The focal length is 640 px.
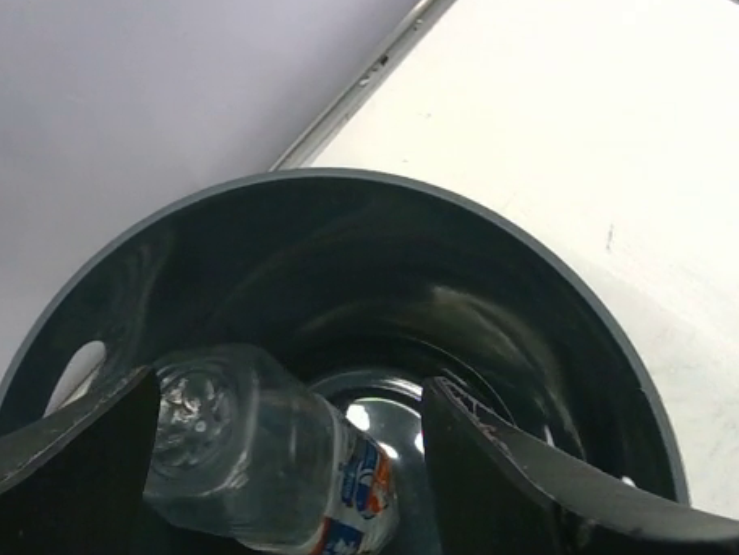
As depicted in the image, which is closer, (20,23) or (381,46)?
(20,23)

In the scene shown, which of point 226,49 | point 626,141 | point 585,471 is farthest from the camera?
point 626,141

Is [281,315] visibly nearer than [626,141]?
Yes

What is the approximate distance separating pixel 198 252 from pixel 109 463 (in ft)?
0.348

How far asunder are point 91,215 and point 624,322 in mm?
332

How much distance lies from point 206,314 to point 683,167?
0.341 metres

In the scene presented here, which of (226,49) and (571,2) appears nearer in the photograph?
(226,49)

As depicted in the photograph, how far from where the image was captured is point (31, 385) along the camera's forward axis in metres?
0.184

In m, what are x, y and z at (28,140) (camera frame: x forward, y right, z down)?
(0.295, -0.164, -0.066)

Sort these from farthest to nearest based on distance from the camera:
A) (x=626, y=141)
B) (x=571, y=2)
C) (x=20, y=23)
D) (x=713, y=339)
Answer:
(x=571, y=2) > (x=626, y=141) > (x=713, y=339) > (x=20, y=23)

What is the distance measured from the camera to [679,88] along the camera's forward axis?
0.457 metres

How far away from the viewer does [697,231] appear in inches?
16.77

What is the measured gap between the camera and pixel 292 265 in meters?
0.237

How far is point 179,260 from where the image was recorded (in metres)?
0.206

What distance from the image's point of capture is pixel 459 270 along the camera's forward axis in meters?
0.214

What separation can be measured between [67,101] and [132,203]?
96 mm

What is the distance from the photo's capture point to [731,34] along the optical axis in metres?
0.466

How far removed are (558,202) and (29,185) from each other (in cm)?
32.3

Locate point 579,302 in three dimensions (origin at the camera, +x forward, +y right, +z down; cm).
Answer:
(17.2, 5.4, 0.7)

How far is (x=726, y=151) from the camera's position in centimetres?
44.1

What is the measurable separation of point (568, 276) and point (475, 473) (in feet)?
0.272

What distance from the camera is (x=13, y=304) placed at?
0.356 meters

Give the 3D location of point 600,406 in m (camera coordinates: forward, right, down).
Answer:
(0.185, 0.065, 0.037)
